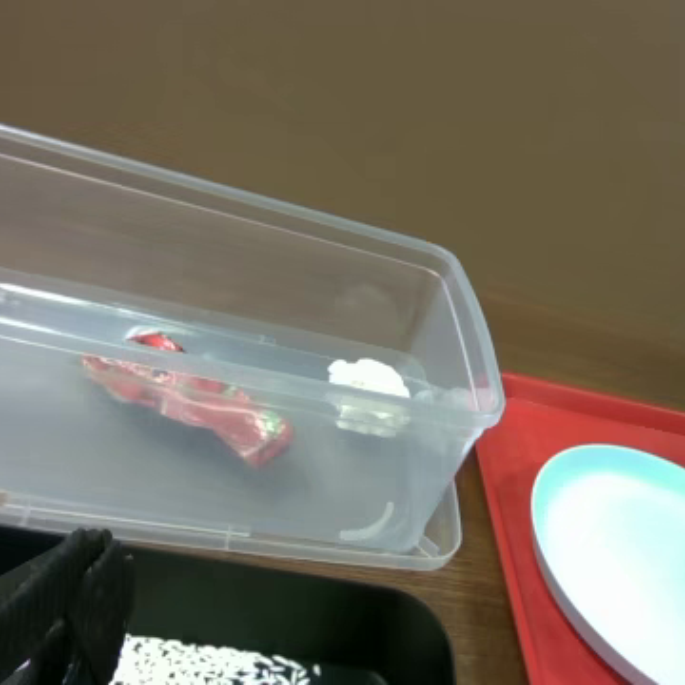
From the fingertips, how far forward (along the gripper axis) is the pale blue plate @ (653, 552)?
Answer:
About 21cm along the axis.
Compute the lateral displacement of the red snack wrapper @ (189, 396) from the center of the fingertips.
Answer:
For the red snack wrapper @ (189, 396): 9cm to the left.
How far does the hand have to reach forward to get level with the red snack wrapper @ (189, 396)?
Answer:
Close to 13cm.
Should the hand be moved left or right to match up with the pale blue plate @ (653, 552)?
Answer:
Right, that's it.
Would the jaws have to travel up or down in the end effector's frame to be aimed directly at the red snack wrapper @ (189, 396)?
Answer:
In the gripper frame, pointing straight at the red snack wrapper @ (189, 396) requires the gripper to move down.
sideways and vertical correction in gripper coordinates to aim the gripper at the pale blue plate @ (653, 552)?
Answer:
To line the gripper up with the pale blue plate @ (653, 552) in its own frame, it should move 14cm to the right and 20cm down.
